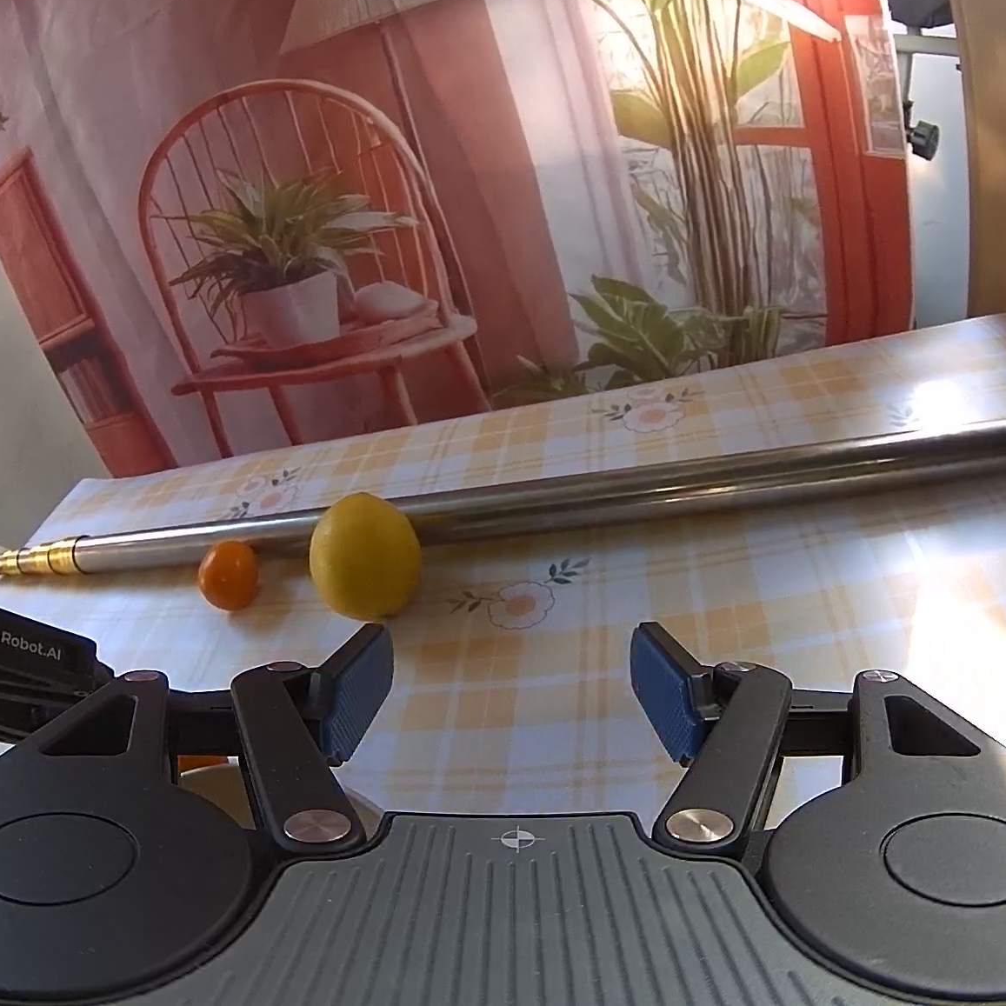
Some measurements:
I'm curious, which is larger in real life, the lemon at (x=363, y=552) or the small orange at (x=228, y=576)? the lemon
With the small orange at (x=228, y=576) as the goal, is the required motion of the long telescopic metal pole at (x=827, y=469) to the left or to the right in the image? left
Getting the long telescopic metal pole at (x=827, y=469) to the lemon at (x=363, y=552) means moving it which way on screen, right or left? left
